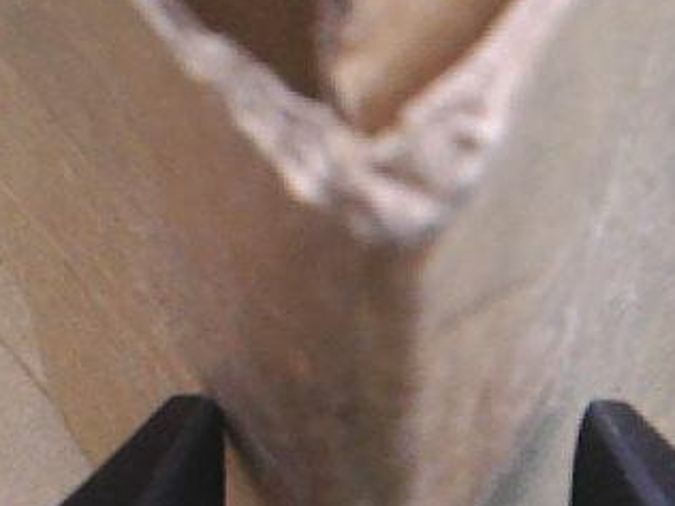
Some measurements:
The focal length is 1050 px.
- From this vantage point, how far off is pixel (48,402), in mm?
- 267 millimetres.
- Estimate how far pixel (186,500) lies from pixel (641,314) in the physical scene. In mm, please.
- 59 millimetres.
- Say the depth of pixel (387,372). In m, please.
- 0.080 metres.
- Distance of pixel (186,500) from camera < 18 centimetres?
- Yes.
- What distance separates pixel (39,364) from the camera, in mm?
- 272 millimetres.
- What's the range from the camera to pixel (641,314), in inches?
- 5.0 inches.
